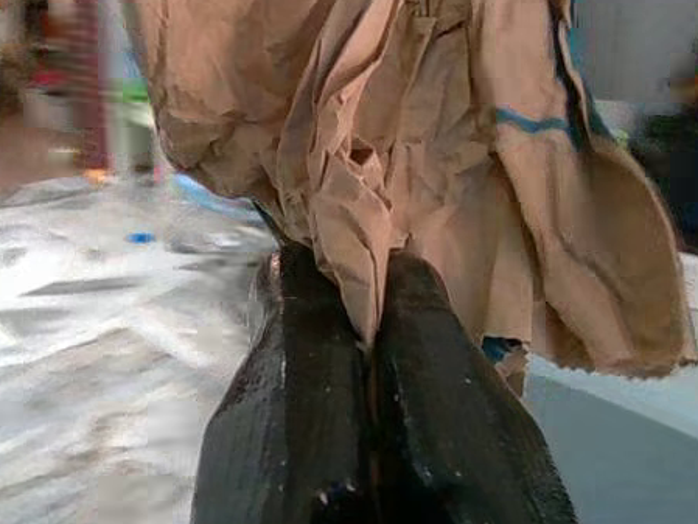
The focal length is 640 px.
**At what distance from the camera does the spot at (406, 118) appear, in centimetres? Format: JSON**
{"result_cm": 12.1}

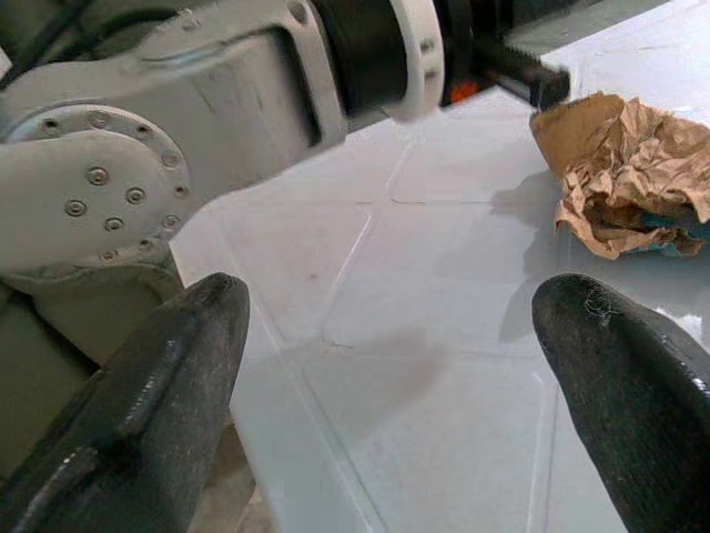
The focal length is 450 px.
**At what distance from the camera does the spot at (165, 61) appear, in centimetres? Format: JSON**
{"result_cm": 12.1}

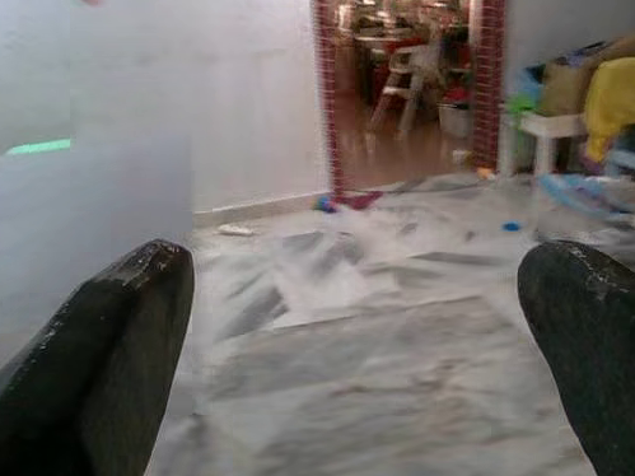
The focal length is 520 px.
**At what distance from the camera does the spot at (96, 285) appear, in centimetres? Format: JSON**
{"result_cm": 7.6}

